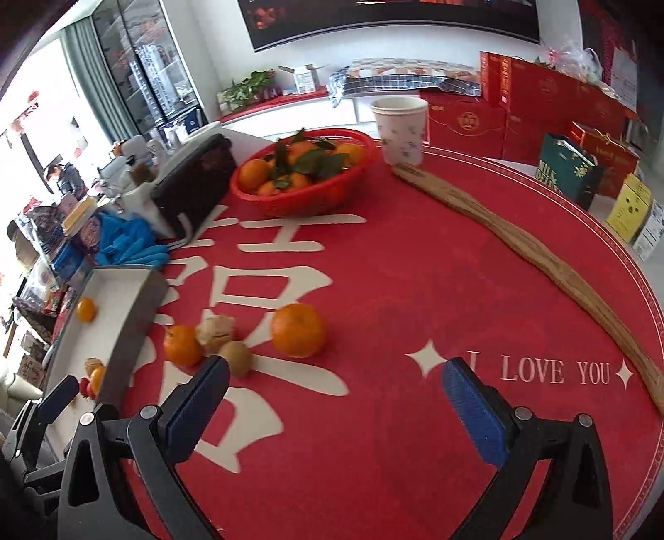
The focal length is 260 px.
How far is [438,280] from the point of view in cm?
19.1

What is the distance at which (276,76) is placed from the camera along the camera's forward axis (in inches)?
51.72

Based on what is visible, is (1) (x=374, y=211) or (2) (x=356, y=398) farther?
(1) (x=374, y=211)

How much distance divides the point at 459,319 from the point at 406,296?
44 millimetres

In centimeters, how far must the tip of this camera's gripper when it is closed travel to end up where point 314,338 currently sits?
3.5

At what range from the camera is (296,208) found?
243 millimetres

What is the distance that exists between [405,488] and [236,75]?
2261mm

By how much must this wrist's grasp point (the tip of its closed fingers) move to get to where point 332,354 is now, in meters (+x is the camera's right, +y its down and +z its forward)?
(-0.003, 0.012, 0.045)

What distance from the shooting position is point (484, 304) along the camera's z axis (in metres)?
0.17

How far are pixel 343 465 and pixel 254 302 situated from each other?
0.15 meters

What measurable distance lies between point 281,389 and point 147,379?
14.8 centimetres

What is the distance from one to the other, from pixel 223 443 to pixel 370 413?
108mm

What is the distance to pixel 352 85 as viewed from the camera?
106.7 centimetres

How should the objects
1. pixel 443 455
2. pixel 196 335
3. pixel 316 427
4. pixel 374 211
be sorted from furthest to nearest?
pixel 374 211
pixel 196 335
pixel 316 427
pixel 443 455

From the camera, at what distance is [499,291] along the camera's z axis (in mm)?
173

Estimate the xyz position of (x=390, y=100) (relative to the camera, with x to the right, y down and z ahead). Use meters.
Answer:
(0.074, -0.241, 0.267)

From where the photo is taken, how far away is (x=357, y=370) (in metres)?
0.16

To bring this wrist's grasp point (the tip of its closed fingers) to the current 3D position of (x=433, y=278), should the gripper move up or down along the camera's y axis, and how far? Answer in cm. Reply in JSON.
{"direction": "up", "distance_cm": 4.1}

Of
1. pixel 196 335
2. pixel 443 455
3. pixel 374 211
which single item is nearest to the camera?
pixel 443 455

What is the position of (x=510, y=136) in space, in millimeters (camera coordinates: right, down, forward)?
(848, -713, 865)

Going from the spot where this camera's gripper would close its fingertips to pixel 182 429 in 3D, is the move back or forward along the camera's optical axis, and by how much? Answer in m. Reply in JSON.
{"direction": "back", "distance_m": 0.067}

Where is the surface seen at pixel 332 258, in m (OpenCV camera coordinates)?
(-0.002, -0.023, 0.228)

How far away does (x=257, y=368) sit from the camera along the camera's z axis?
17.8 centimetres

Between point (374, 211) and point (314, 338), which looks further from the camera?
point (374, 211)

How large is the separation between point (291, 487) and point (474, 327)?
16.5 cm

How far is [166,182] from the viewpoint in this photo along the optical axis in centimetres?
24.7

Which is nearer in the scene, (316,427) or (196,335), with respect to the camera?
(316,427)
